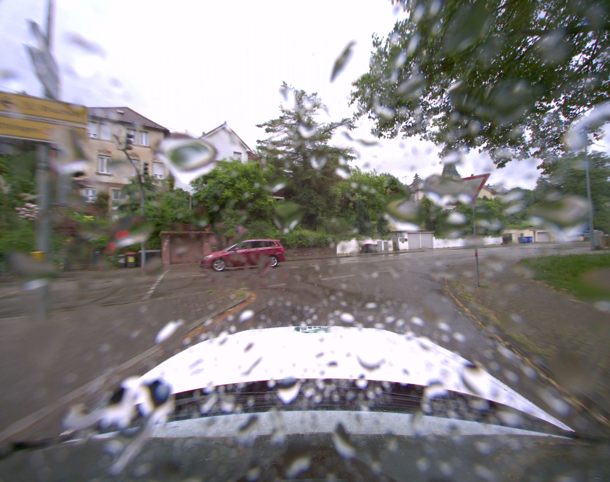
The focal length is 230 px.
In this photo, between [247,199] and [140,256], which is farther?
[247,199]

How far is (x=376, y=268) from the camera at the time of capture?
10.7 meters

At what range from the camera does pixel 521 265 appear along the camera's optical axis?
29.4 ft

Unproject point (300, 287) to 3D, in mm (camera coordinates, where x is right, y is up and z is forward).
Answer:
(-271, -1500, 7191)

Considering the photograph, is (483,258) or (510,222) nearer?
(483,258)

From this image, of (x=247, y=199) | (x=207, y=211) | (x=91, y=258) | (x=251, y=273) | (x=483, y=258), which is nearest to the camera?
(x=251, y=273)

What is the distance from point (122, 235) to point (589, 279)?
22819mm

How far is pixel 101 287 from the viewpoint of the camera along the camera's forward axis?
7883 mm

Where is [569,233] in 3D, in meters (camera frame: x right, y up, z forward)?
(57.87, 1.35, 50.67)

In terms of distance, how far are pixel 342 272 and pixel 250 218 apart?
15030mm

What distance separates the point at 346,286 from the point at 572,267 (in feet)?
23.4

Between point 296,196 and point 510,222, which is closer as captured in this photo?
point 296,196

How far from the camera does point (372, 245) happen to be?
2599 cm

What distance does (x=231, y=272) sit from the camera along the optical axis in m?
11.4

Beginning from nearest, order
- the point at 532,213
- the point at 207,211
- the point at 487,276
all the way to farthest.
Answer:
the point at 487,276
the point at 207,211
the point at 532,213

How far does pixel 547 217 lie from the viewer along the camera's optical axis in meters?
54.5

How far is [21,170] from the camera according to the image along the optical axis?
440cm

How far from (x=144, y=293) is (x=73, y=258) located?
13944mm

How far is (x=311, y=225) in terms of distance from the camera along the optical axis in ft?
94.5

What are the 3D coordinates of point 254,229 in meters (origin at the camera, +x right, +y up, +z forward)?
(-4.85, 0.89, 20.02)

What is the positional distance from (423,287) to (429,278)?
61.7 inches

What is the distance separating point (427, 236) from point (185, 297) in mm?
32770

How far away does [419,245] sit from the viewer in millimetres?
31073
